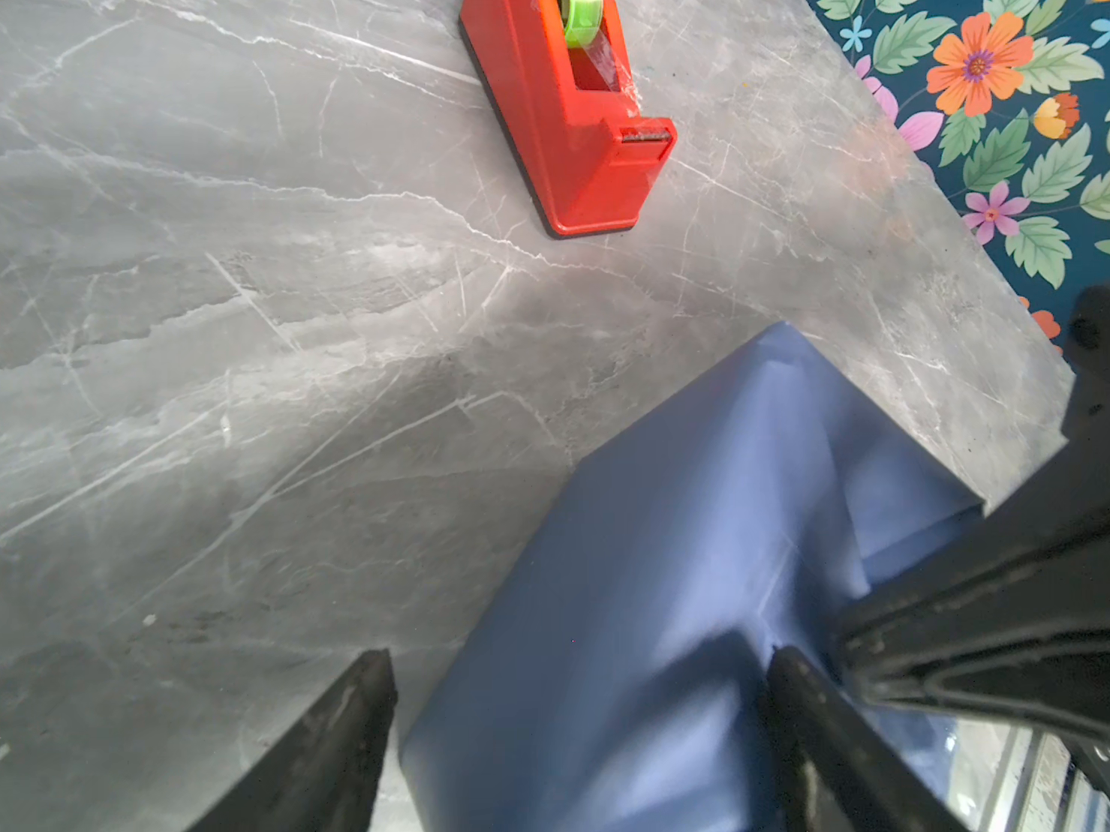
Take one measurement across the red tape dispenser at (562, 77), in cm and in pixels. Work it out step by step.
Physical size ≈ 7.7 cm
Edge pixels: (496, 107), (625, 50)
Size in the image = sqrt((625 - 496)^2 + (107 - 50)^2) = 141 px
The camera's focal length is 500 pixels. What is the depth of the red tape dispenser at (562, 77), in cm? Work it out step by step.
Distance = focal length * physical size / size in the image = 500 * 7.7 / 141 = 27.3 cm
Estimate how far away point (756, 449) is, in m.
0.117
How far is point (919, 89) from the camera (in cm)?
57.3
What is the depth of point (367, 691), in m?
0.085
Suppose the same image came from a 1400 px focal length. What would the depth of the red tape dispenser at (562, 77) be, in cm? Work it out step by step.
Distance = focal length * physical size / size in the image = 1400 * 7.7 / 141 = 76.5 cm
